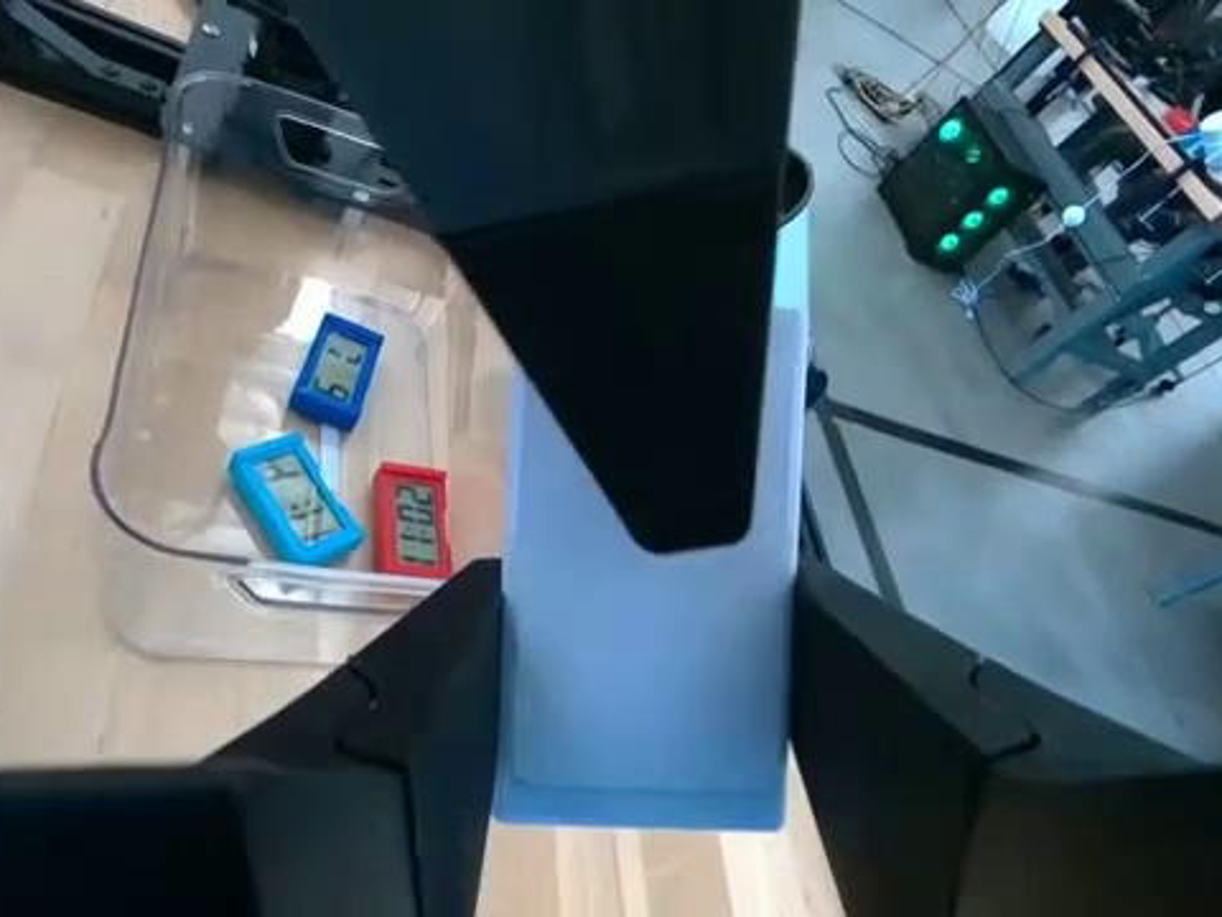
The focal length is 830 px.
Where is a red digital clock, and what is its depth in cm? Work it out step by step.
Position in the image: (411, 487)
Endpoints: (375, 519), (446, 519)
Span in pixels = 446 − 375 = 71 px
Real span ≈ 3.5 cm
Depth = focal length × real span / span in pixels = 830 × 3.5 / 71 = 40.9 cm
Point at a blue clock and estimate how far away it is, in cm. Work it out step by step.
Position in the image: (304, 520)
Endpoints: (257, 446), (330, 560)
Span in pixels = √((330 − 257)² + (560 − 446)²) = 135 px
Real span ≈ 6.4 cm
Depth = focal length × real span / span in pixels = 830 × 6.4 / 135 = 39.3 cm
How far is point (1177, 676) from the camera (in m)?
2.508
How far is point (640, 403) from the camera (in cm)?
7.5
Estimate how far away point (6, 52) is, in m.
0.441
